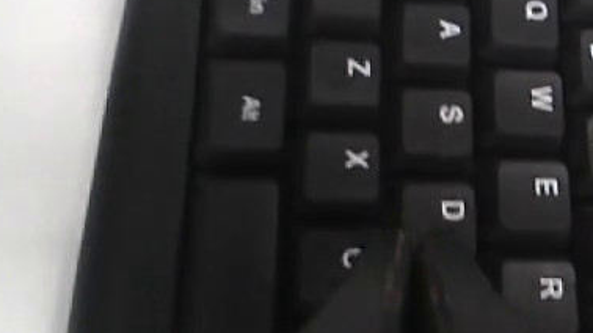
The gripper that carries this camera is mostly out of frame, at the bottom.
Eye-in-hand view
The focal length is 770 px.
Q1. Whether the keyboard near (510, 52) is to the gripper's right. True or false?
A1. true

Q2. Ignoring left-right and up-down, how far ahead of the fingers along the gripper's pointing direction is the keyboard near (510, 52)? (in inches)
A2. 2.2

